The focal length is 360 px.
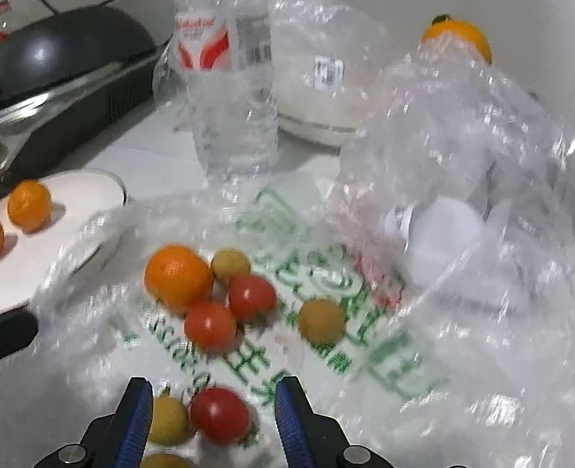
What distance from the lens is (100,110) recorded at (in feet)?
1.348

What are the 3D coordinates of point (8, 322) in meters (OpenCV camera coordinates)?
(-0.098, 0.029, 0.096)

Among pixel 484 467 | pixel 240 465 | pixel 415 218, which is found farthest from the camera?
pixel 415 218

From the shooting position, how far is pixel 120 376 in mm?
170

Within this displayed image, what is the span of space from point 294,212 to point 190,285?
88mm

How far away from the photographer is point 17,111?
334 mm

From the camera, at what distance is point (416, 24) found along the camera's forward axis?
45.9 centimetres

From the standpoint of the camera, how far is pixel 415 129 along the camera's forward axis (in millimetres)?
199

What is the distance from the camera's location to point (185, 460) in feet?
0.410

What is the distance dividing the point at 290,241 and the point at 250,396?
10.8 cm

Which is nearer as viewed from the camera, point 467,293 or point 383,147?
point 467,293

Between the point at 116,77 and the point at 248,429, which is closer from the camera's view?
the point at 248,429

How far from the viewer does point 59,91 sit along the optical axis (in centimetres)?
35.4

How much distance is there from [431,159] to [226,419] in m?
0.174

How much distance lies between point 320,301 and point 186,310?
0.243 feet

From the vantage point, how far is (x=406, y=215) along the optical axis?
0.612ft

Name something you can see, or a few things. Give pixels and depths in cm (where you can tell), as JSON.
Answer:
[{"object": "white plate", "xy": [84, 190], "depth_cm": 28.6}, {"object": "printed plastic bag", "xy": [365, 354], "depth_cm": 18.6}, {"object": "cooker", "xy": [66, 61], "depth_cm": 37.9}, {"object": "water bottle", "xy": [227, 78]}]

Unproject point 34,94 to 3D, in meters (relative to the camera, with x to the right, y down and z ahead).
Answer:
(-0.314, -0.201, 0.362)
